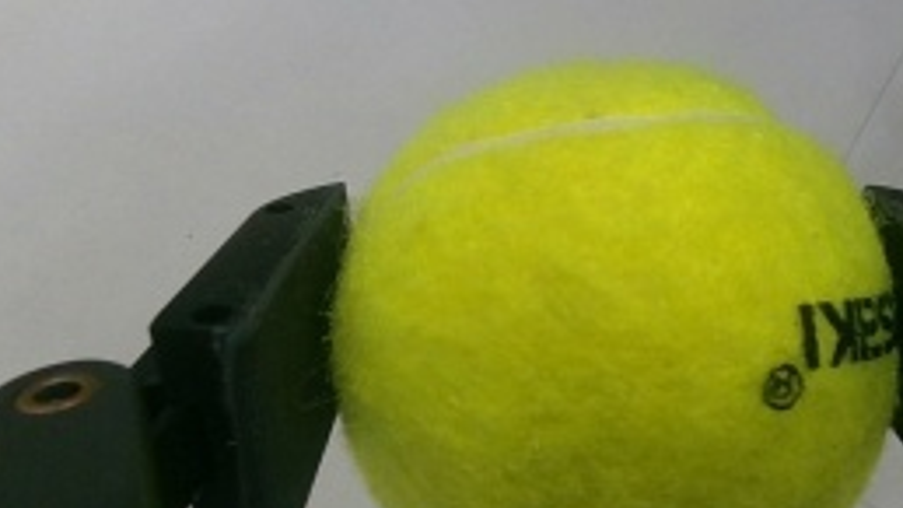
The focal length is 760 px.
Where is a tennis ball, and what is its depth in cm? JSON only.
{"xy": [617, 359], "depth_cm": 7.5}
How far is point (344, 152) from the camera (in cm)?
21.2
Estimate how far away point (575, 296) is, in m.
0.075
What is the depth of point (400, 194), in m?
0.087
